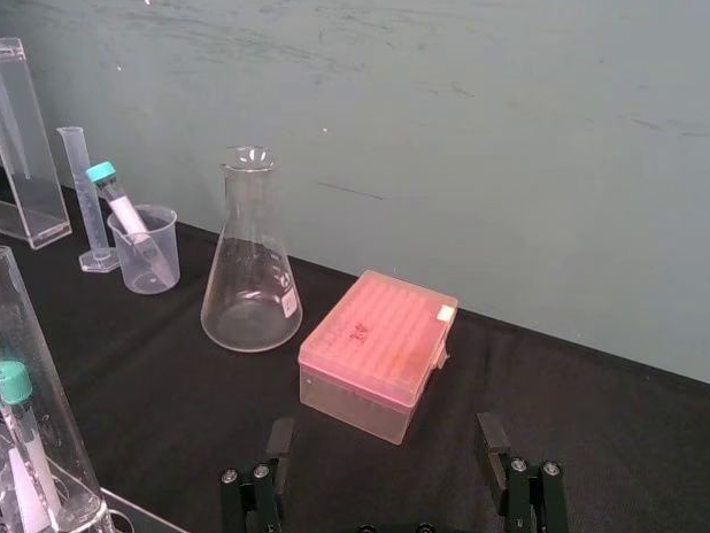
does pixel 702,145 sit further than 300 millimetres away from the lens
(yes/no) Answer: Yes.
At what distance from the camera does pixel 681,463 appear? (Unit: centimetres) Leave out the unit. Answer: 33.1
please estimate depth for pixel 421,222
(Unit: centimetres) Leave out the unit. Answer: 72.6
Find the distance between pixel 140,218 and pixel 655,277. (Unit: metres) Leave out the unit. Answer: 0.654
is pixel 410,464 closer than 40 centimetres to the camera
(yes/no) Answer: Yes.
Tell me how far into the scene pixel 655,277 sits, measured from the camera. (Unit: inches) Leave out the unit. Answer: 24.6
